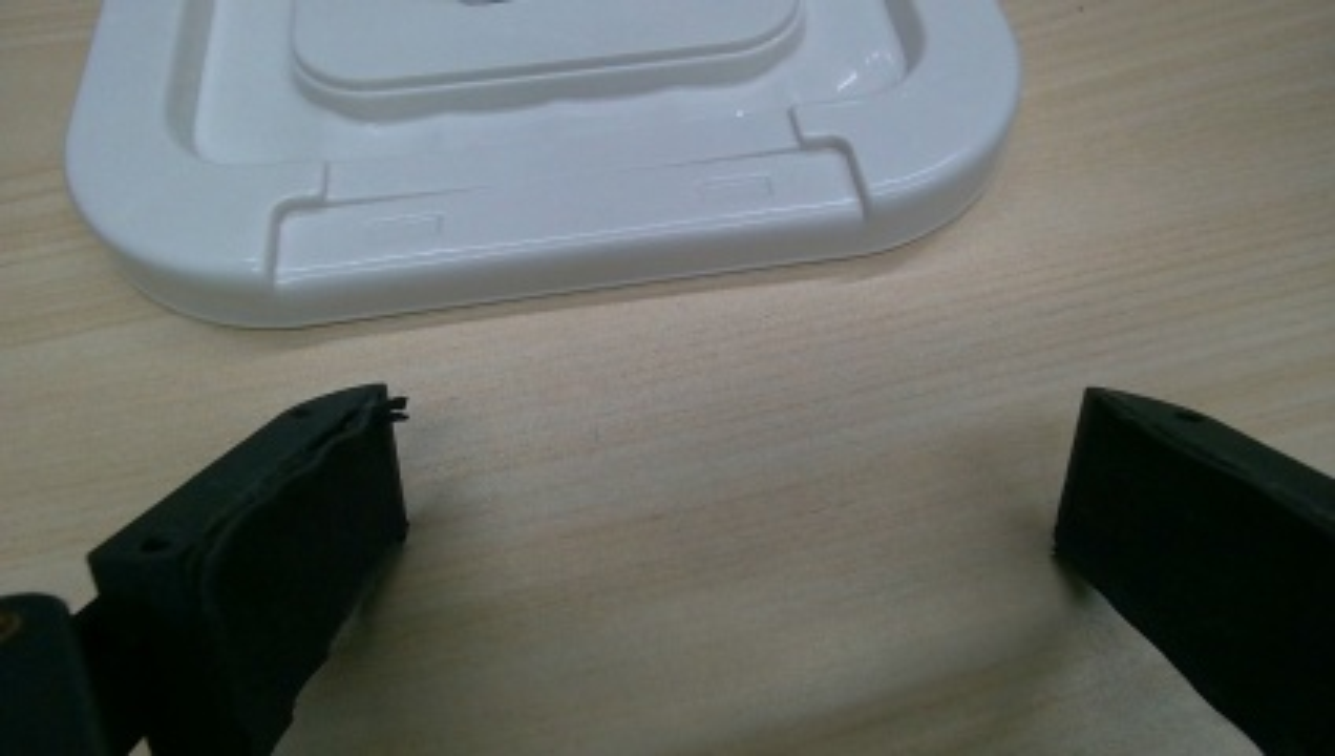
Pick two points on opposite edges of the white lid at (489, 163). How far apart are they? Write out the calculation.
Real size ≈ 16.0 cm
Opposite edges: (67, 163), (993, 163)
Apparent size = 993 - 67 = 926 px
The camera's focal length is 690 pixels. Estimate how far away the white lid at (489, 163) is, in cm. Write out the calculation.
Distance = focal length * real size / apparent size = 690 * 16.0 / 926 = 11.9 cm
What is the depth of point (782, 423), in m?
0.11
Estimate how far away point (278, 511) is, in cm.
6.3
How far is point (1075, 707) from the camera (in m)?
0.09
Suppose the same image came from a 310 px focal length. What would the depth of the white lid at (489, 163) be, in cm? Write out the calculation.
Distance = focal length * real size / apparent size = 310 * 16.0 / 926 = 5.4 cm
